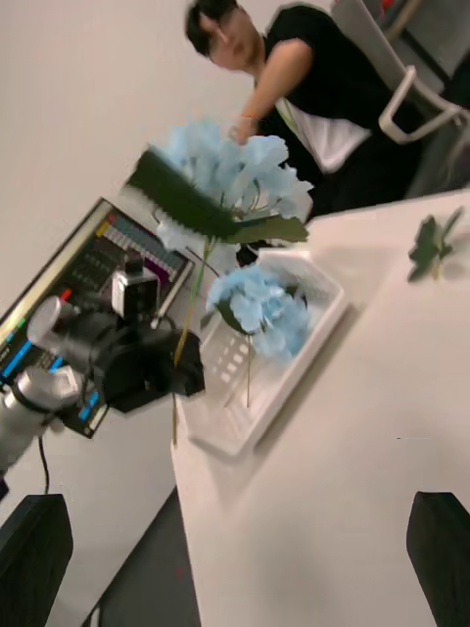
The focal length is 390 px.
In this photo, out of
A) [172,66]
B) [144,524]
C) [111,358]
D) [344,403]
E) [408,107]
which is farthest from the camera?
[144,524]

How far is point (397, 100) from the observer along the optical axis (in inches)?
47.87

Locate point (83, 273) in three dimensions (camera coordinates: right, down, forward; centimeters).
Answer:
(-78.1, -21.9, 205.2)

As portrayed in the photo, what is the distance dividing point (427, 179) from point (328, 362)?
0.98 metres

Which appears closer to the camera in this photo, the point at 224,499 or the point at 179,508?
the point at 224,499

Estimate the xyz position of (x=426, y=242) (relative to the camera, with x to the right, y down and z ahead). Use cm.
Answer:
(28.7, -10.6, 56.0)

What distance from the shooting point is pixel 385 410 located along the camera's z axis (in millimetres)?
460

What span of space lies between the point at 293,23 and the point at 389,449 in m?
1.28

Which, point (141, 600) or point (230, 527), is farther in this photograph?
point (141, 600)

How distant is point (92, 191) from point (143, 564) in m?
2.41

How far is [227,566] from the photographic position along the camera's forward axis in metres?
0.55

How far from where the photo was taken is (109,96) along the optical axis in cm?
217.2

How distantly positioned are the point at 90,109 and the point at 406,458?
7.888 ft

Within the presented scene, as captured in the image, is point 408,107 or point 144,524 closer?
point 408,107

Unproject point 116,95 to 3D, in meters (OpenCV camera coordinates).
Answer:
(-0.651, -1.254, 2.180)

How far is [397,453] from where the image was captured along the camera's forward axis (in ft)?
1.36

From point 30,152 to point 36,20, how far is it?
663 millimetres

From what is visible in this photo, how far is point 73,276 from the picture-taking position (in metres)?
2.02

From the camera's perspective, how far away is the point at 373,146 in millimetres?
1280

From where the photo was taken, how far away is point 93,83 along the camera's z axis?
213.5 cm

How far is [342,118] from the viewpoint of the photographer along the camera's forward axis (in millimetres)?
1273

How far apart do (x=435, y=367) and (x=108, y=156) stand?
2265 mm

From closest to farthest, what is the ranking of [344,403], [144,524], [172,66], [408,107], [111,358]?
[111,358]
[344,403]
[408,107]
[172,66]
[144,524]
